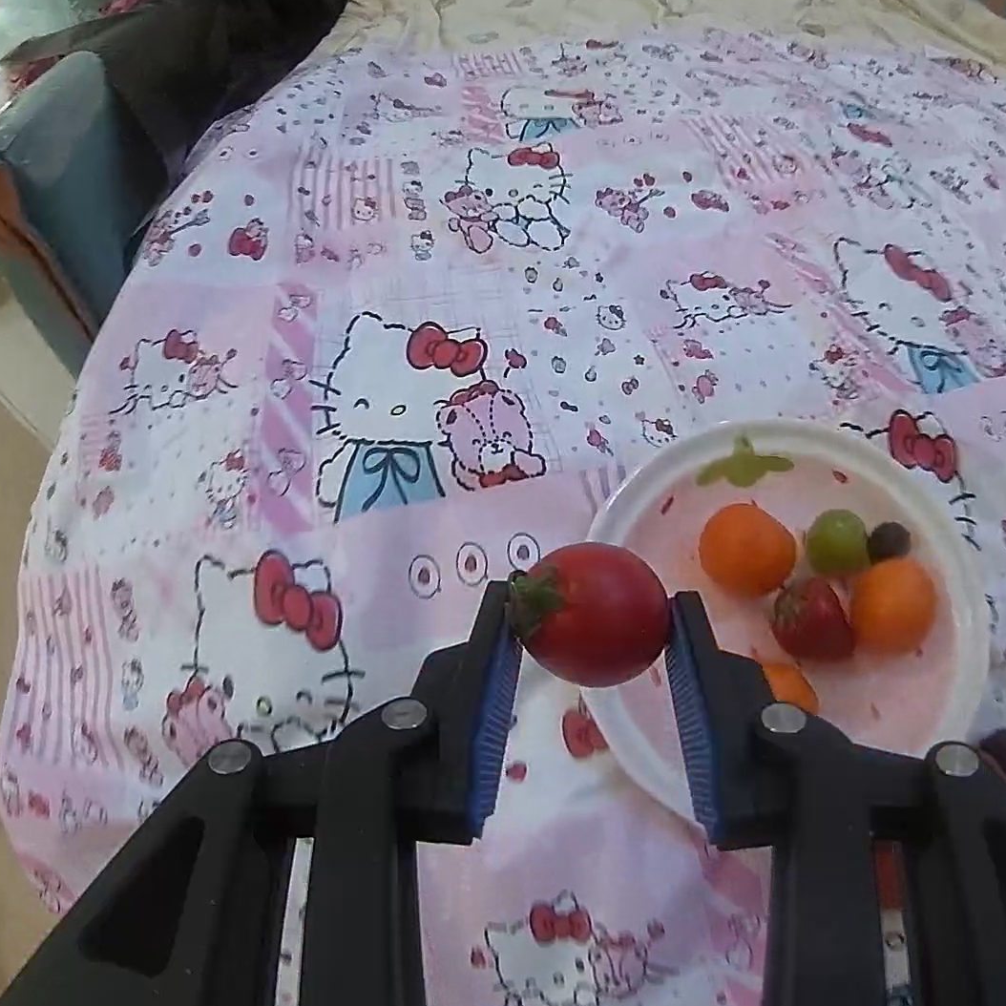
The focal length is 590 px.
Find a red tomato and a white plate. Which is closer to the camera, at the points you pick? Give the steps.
Red tomato: pixel (596, 628), depth ≈ 10.3 cm
White plate: pixel (950, 684), depth ≈ 22.3 cm
Depths: 10.3 < 22.3
Closer to the camera: red tomato
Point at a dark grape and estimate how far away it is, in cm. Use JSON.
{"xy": [888, 541], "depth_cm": 25.4}
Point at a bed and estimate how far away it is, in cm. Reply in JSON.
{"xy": [682, 246], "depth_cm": 37.3}
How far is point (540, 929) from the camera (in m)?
0.168
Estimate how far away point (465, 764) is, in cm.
7.1
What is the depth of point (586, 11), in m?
0.691
